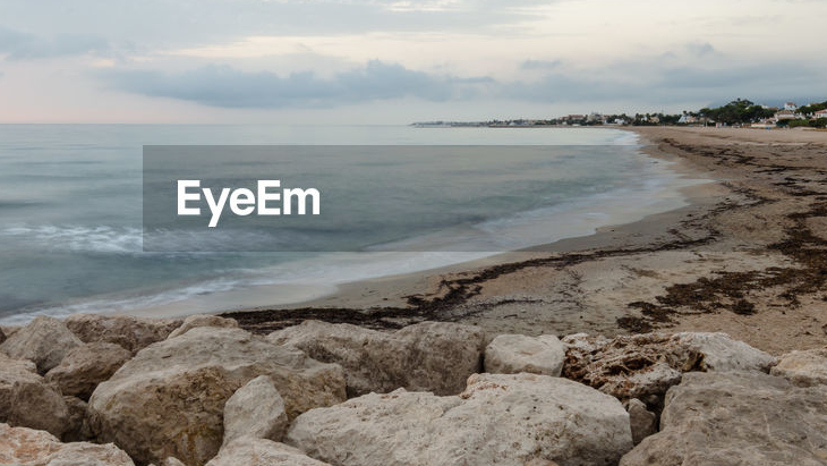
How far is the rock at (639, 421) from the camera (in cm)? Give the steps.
Opposite edges: (631, 398), (640, 441)
True span: about 24.5 cm
Span in pixels = sqrt((640 - 631)^2 + (441 - 398)^2) = 44 px
Focal length: about 700 px
Depth = focal length * true span / span in pixels = 700 * 24.5 / 44 = 389.8 cm
